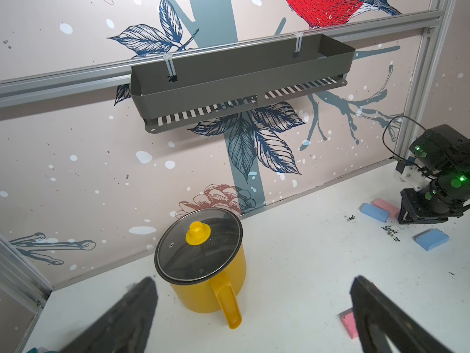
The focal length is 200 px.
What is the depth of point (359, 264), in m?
0.44
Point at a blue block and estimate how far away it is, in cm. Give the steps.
Position in the image: (434, 238)
Opposite edges: (419, 245), (444, 233)
Apparent size = sqrt((444 - 419)^2 + (245 - 233)^2) = 28 px
Real size ≈ 6.5 cm
Distance from the camera = focal length * real size / apparent size = 200 * 6.5 / 28 = 46.4 cm
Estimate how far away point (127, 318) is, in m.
0.07
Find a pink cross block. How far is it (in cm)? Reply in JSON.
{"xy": [346, 318], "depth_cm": 34.9}
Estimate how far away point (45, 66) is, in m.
0.35
